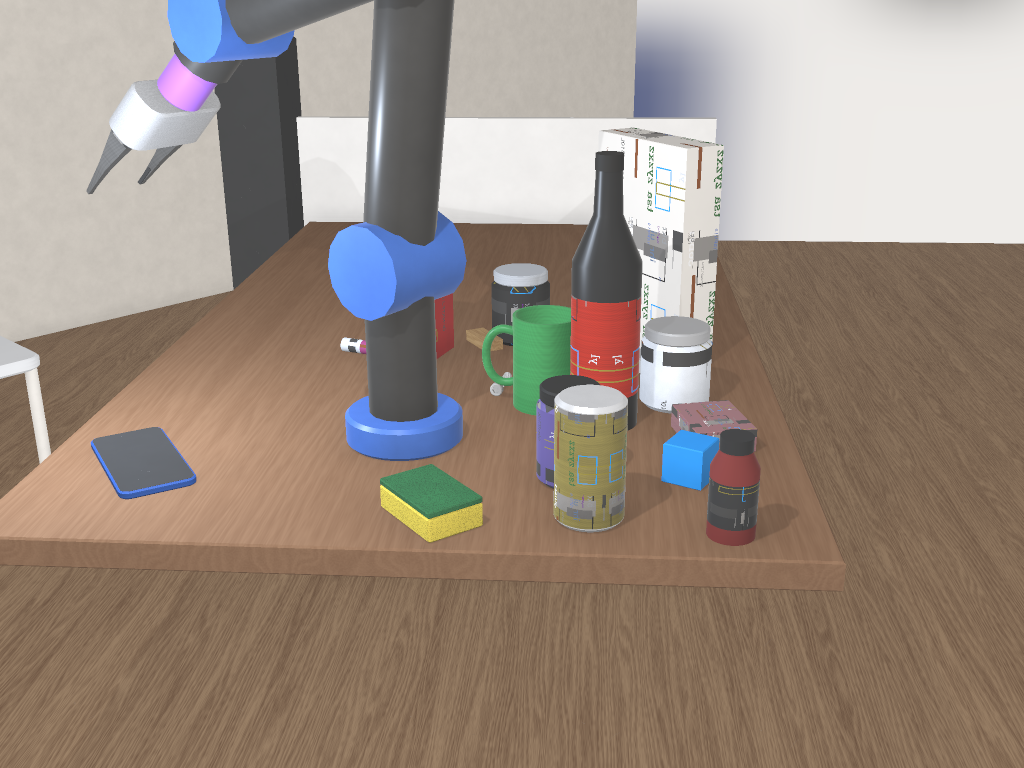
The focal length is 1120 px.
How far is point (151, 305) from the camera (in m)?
4.527
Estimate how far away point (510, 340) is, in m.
1.515
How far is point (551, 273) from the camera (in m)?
1.882
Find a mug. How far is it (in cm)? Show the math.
Position in the image: (533, 351)
Edges: (526, 307), (526, 413)
Size in the image = 413 - 307 = 106 px
Physical size ≈ 12.5 cm
Depth = focal length × physical size / size in the image = 1120 × 12.5 / 106 = 132.1 cm
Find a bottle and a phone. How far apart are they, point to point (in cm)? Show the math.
Bottle: at (733, 490), depth ≈ 98.0 cm
Phone: at (142, 463), depth ≈ 115.1 cm
Difference across the image ≈ 57.2 cm
Depth difference = 115.1 - 98.0 = 17.1 cm
Total distance = √(difference across the image² + depth difference²) = √(57.2² + 17.1²) = 59.7 cm
